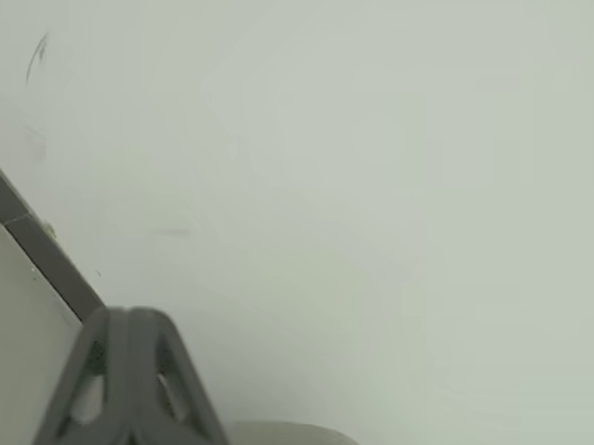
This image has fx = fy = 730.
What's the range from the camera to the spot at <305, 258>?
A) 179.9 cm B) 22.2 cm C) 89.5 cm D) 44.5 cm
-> C
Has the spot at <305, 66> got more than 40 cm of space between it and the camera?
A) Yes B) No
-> A
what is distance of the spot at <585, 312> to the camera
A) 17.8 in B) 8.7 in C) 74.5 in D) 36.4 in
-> D
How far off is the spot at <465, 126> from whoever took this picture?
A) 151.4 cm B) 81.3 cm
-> B
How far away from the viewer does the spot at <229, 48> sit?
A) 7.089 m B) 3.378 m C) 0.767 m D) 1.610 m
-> C
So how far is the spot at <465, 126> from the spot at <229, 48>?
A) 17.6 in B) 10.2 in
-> B
